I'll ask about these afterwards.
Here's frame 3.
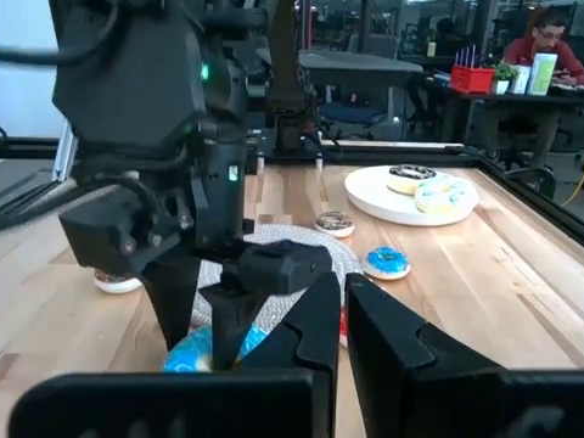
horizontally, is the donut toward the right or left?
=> right
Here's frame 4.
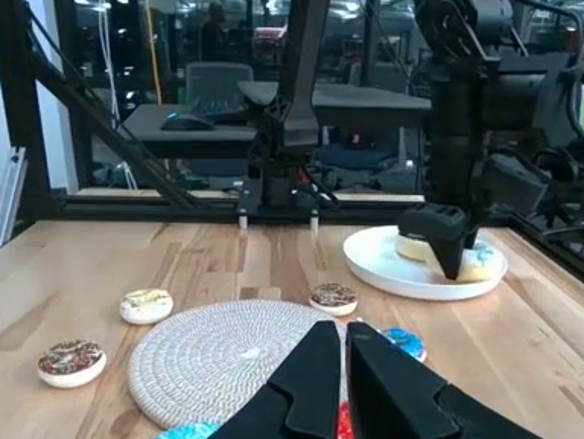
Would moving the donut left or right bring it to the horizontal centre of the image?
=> right
